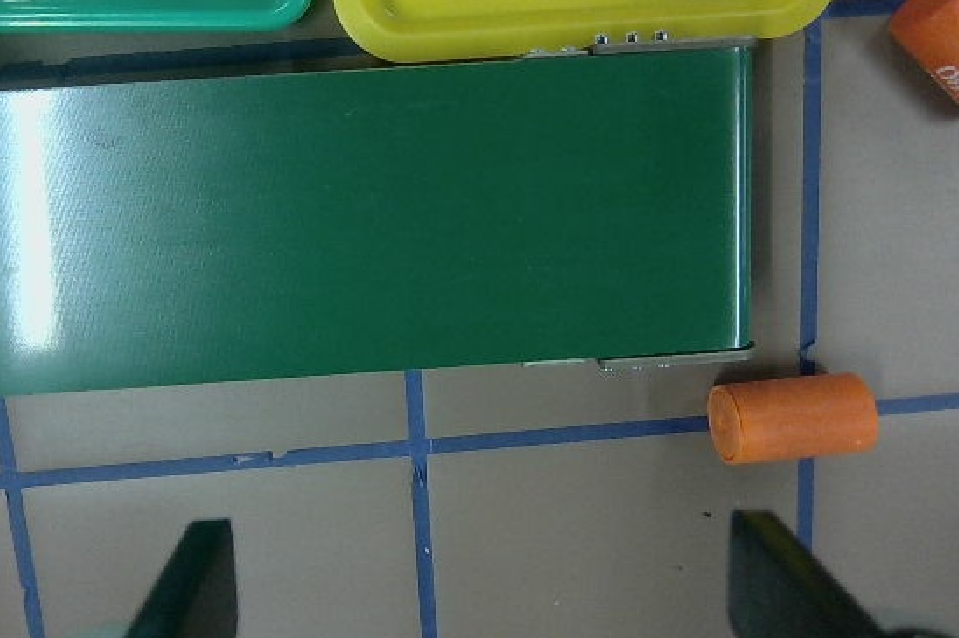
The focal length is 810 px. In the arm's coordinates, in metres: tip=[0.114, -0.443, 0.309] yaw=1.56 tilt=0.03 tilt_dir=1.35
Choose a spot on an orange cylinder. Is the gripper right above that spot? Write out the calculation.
Orange cylinder: pixel (819, 415)
Spot straight below the gripper: (429, 307)
Offset right in the picture ≈ 0.218 m
Offset up in the picture ≈ -0.077 m
Picture right, in the arm's axes = (cos(yaw), sin(yaw)) = (cos(1.56), sin(1.56)) = (0.011, 1.000)
Picture up, in the arm's axes = (-sin(yaw), cos(yaw)) = (-1.000, 0.011)
Move = offset right · picture right + offset up · picture up = 0.218 · (0.011, 1.000) + (-0.077) · (-1.000, 0.011) = (0.079, 0.217) m
Goal = tip + move = (0.114, -0.443) + (0.079, 0.217) = (0.193, -0.226) m
Length of the move = √(0.079² + 0.217²) = 0.231 m
Lined up (within 0.02 m)? 0.231 ≥ 0.02, so no
